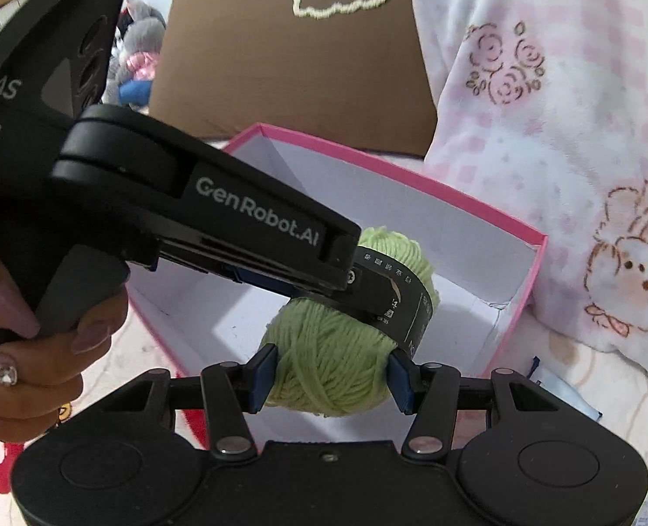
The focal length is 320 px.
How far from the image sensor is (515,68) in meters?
0.187

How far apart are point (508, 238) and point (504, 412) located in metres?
0.169

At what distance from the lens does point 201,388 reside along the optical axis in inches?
3.38

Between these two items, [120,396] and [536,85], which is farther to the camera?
[536,85]

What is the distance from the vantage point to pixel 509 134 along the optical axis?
0.217 metres

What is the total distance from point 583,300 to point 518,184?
11.2cm

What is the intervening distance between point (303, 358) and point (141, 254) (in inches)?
3.15

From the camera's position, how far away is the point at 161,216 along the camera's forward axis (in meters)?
0.064

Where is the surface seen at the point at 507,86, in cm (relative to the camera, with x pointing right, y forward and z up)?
(14.4, 20.0, 14.2)

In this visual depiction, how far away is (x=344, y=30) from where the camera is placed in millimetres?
298

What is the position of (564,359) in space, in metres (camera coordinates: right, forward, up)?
(0.209, 0.216, -0.082)

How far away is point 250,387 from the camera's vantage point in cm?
9.6

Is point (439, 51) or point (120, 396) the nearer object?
point (120, 396)

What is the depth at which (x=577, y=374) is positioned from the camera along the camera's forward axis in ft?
0.670

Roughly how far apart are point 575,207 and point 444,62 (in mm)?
171

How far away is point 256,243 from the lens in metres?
0.076

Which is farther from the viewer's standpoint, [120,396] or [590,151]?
[590,151]
